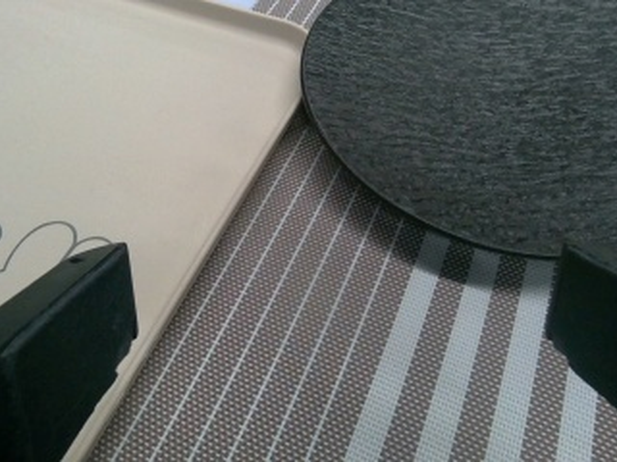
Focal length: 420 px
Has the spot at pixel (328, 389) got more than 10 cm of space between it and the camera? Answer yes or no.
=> yes
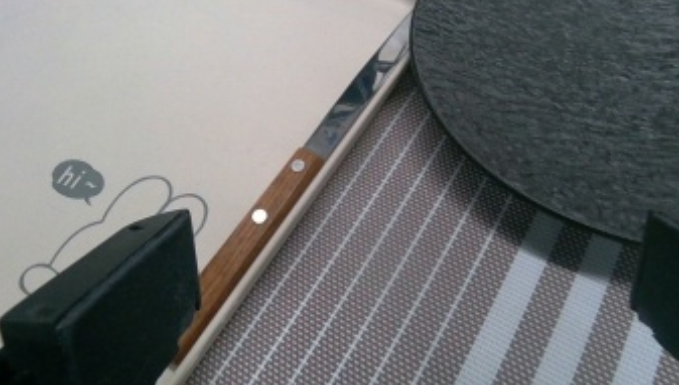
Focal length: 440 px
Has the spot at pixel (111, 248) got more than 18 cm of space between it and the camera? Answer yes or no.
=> no
